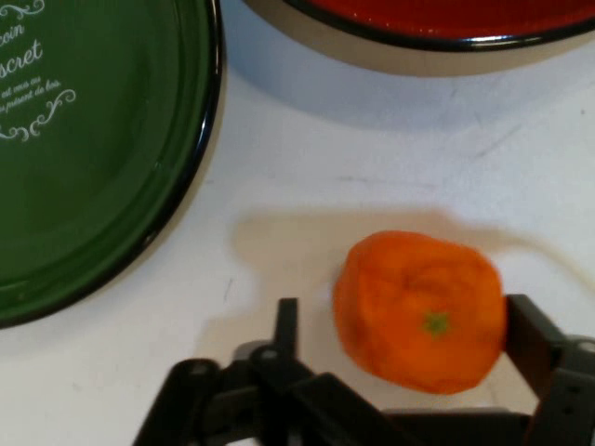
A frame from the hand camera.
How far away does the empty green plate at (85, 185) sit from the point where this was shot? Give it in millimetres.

248

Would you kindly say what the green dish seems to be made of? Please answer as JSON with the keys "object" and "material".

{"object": "green dish", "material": "enamel-coated metal, by the look of it"}

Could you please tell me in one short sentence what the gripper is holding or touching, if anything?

The gripper seems to be touching or closing around an orange, rounded object that looks like a mandarin.

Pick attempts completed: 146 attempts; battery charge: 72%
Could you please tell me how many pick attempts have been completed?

146 attempts

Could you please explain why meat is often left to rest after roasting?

Resting helps the meat keep more of its juices when it is cut.

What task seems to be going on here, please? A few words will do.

Picking up an object from the table

